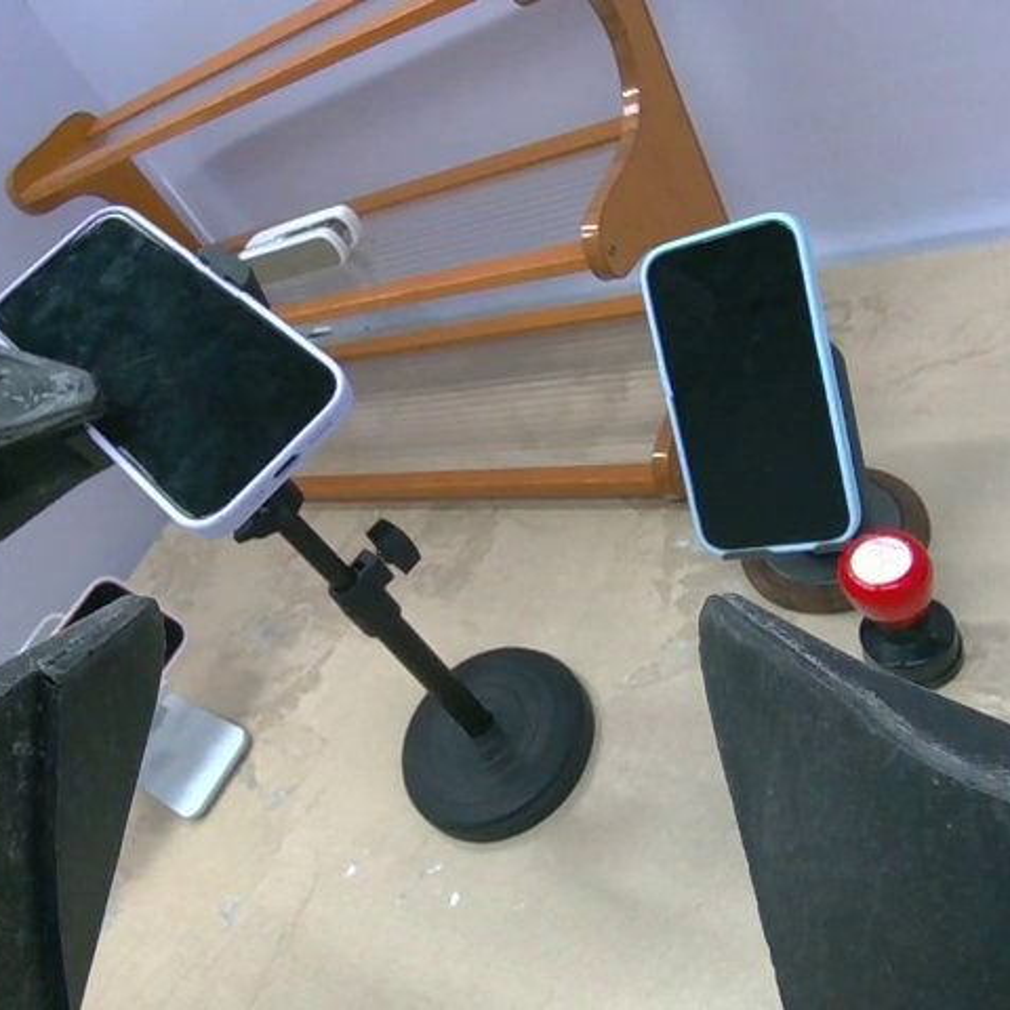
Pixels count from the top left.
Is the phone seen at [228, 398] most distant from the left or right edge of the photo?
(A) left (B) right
B
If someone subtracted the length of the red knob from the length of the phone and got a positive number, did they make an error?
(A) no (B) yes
A
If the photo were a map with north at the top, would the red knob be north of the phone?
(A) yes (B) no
B
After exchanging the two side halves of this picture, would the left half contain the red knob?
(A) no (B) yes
B
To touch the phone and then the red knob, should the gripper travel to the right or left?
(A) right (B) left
A
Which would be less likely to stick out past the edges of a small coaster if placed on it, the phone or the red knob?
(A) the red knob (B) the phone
A
